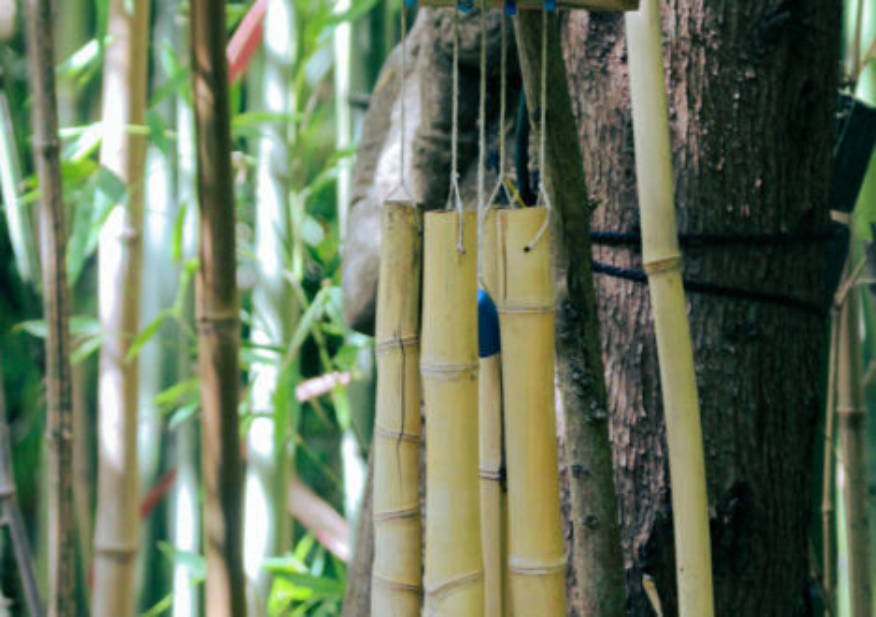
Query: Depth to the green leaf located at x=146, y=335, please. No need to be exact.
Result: The camera is 1.8 m from the green leaf located at x=146, y=335.
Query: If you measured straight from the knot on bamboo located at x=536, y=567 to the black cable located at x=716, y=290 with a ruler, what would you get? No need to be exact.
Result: About 0.4 m apart.
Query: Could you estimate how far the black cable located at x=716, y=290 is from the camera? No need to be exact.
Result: 1.3 m, roughly.
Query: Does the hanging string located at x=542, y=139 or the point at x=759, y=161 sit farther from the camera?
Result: I think the point at x=759, y=161.
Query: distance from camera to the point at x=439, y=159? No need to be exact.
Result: Depth: 1.5 m.
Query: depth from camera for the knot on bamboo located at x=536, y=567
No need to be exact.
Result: Estimated at 1.0 m.
